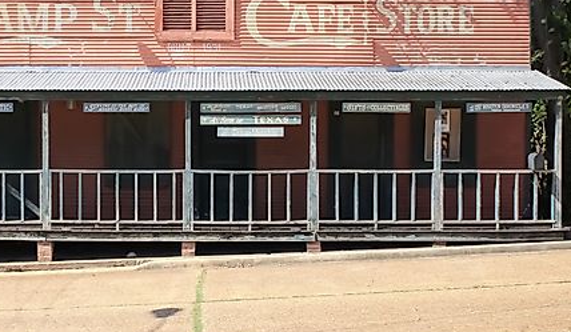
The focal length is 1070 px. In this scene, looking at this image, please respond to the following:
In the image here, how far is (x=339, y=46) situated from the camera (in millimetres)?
18428

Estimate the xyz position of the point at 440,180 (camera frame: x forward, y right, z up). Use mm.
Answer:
(16719, 2377, -222)

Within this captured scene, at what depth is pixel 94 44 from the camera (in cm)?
1796

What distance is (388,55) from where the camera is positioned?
18433 mm

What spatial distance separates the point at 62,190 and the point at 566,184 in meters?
9.94

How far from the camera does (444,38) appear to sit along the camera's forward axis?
18.5 metres

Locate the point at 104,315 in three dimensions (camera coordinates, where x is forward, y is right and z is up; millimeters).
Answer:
(11917, -2034, -1686)

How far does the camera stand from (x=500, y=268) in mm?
14930

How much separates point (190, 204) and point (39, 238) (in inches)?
93.4

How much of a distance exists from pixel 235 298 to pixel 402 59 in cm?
698

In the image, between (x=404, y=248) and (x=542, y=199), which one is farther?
(x=542, y=199)

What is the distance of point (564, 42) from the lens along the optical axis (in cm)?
2188

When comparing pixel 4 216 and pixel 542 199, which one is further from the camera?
pixel 542 199

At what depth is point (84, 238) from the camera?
1628 cm

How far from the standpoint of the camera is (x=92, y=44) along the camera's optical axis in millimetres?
17960

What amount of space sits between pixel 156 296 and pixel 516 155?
8003mm

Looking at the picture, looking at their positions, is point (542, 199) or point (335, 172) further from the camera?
point (542, 199)

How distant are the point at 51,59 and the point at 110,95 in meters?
2.15

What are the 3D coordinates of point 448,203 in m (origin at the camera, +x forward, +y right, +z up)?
(18.36, 2.74, -0.63)

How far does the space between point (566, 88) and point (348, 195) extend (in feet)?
12.7

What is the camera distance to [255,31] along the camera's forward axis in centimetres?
1825
